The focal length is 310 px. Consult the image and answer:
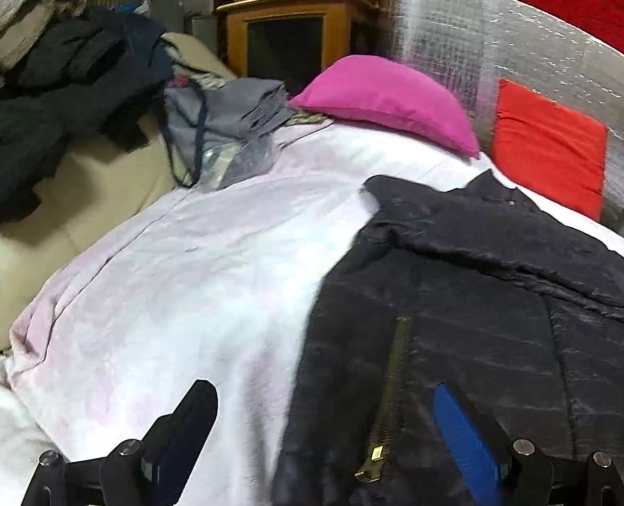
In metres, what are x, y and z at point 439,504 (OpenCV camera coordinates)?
(0.080, 0.153, 0.132)

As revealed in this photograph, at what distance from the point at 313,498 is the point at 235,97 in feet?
2.29

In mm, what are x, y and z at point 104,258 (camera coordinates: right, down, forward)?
(-307, -4, 384)

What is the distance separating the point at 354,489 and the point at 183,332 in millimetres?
215

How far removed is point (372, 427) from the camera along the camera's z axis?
18.1 centimetres

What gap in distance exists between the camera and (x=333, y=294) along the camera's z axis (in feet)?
0.91

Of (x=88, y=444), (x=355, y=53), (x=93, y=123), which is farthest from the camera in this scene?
(x=355, y=53)

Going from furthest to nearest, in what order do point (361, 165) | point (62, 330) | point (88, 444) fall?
1. point (361, 165)
2. point (62, 330)
3. point (88, 444)

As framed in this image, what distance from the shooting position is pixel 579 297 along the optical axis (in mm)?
279

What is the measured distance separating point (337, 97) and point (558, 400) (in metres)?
0.62

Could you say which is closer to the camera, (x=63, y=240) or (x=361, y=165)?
(x=63, y=240)

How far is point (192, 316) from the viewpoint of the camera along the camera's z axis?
298mm

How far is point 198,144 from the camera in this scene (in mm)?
531

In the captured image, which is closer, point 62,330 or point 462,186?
point 62,330

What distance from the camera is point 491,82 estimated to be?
772 millimetres

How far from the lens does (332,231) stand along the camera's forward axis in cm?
40.7

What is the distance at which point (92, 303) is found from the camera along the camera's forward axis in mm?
319

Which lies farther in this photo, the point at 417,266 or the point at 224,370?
the point at 417,266

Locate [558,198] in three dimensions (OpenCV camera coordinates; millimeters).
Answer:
(661, -180, 638)

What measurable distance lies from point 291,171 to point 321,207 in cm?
21.6

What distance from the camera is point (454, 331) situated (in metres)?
0.25

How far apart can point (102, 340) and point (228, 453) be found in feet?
0.65

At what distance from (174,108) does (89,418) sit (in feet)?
1.78
